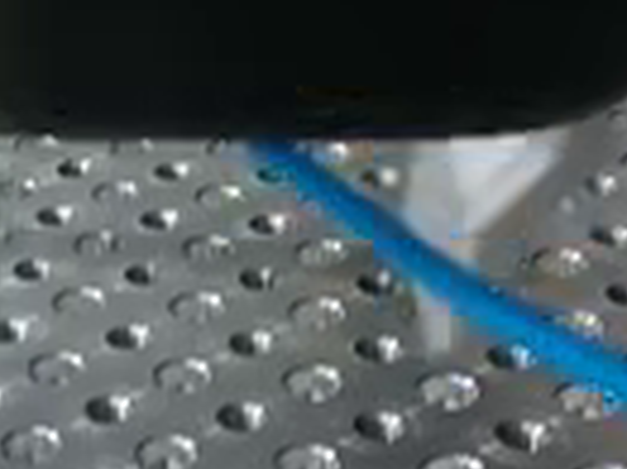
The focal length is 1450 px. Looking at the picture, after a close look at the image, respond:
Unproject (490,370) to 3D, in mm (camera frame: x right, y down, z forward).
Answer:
(27, 21, 229)

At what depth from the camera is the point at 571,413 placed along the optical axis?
220 millimetres

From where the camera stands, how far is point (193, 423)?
214 mm

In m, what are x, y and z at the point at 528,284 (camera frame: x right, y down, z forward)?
(0.036, 0.008, 0.251)

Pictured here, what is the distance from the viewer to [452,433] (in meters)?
0.215

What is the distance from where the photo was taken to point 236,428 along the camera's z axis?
218 mm

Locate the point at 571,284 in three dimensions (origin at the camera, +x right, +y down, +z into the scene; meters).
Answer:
(0.043, 0.008, 0.252)

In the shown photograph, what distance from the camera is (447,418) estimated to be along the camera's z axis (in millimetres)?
218

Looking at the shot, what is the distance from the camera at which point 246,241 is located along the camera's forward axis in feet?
0.860

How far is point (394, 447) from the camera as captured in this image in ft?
0.693

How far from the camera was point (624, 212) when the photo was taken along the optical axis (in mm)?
275

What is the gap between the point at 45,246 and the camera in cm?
25.8
